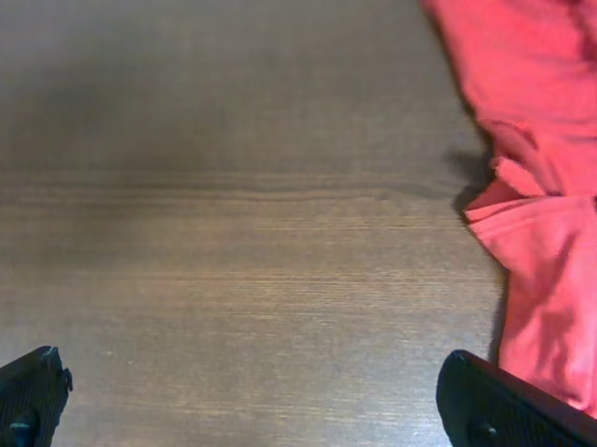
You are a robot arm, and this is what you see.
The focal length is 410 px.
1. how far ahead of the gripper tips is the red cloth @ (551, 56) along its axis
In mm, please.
336
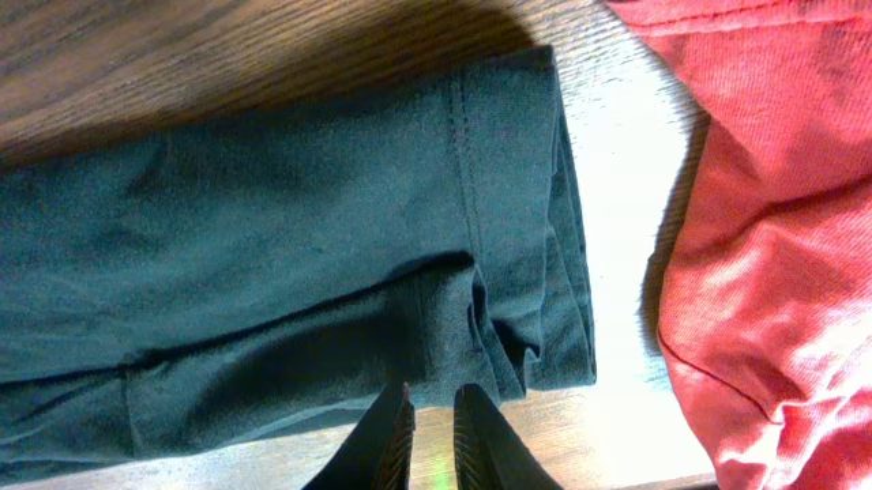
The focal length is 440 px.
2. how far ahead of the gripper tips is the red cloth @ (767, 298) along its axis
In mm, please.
48
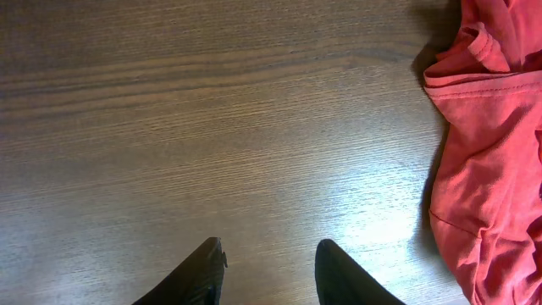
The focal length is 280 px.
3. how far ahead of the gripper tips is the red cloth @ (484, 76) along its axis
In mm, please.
152
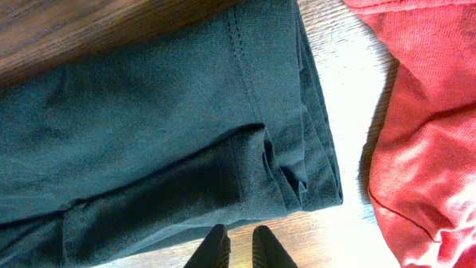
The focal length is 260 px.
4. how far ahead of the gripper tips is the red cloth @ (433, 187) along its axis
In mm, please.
50
